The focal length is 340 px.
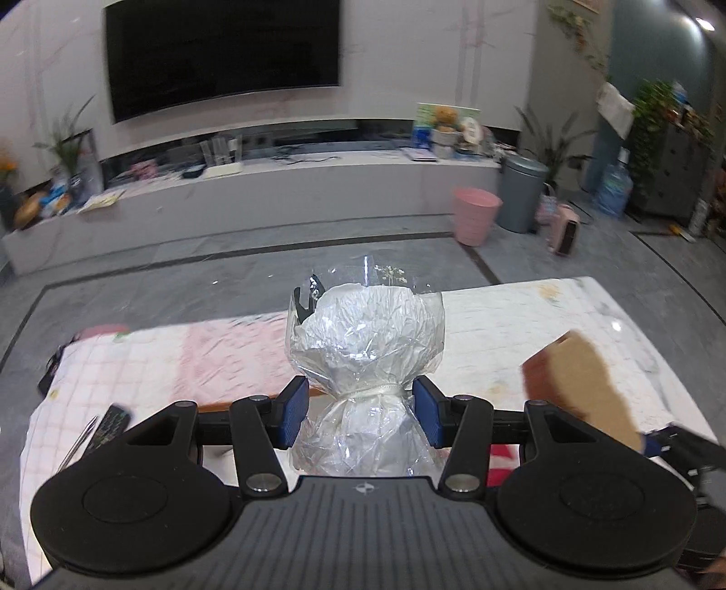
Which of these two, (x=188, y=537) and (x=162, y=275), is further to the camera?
(x=162, y=275)

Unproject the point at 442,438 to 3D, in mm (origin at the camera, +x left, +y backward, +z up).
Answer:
(-25, -101, -43)

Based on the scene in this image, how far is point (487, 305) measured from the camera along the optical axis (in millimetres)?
599

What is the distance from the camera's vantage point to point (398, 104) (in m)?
1.542

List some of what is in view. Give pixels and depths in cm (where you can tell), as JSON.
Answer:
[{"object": "table", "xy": [567, 327]}, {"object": "TV bench", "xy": [254, 191], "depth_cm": 145.3}]

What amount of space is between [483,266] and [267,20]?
1469 millimetres

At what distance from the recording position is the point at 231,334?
524mm

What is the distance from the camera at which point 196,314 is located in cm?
112.6

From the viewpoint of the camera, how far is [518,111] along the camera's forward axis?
161.2cm

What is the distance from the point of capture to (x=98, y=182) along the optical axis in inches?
52.38

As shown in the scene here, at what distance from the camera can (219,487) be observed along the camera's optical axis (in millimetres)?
57

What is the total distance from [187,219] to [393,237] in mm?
993

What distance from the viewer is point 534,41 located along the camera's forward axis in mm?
1340

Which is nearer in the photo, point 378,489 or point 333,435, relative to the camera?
point 378,489

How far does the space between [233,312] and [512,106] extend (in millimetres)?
1852

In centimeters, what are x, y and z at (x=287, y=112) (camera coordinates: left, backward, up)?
(38.0, -146.0, 94.6)

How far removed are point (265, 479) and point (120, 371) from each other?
54.6cm

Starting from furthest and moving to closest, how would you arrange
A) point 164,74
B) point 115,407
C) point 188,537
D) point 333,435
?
point 164,74 > point 115,407 > point 333,435 > point 188,537
